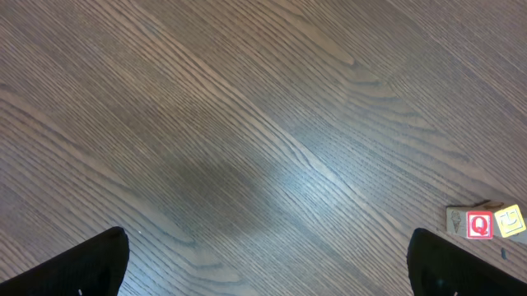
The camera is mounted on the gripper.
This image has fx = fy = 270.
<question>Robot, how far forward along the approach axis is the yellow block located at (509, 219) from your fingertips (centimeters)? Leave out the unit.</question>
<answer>16</answer>
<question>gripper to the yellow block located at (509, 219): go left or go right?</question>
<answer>right</answer>
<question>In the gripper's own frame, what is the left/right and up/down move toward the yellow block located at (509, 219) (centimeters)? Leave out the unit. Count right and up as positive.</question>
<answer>27, -13</answer>
